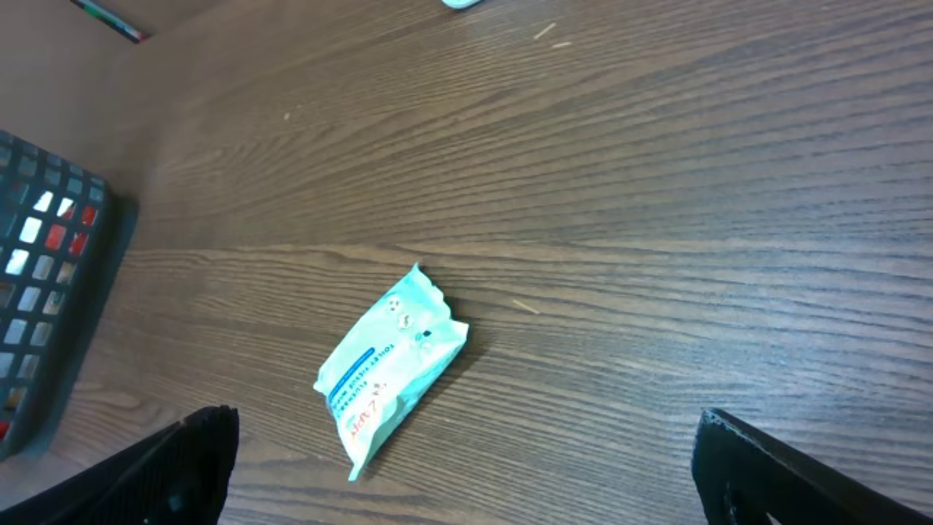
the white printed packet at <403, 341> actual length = 10.8cm
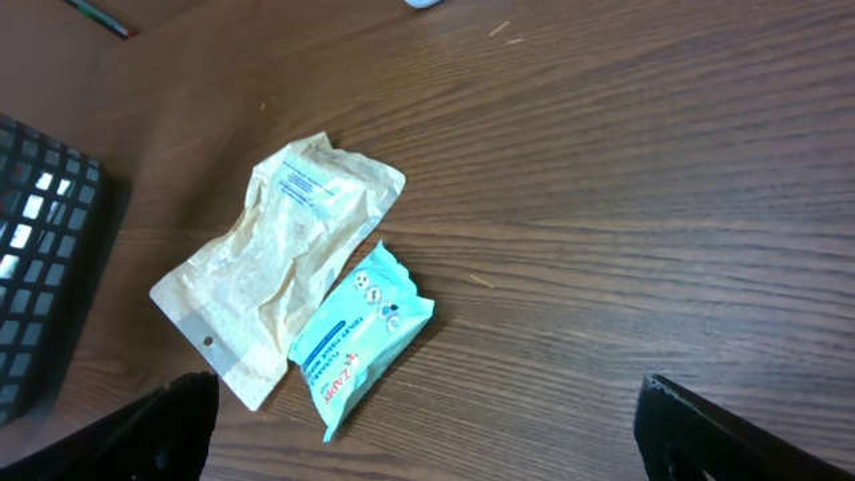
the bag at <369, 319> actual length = 10.7cm
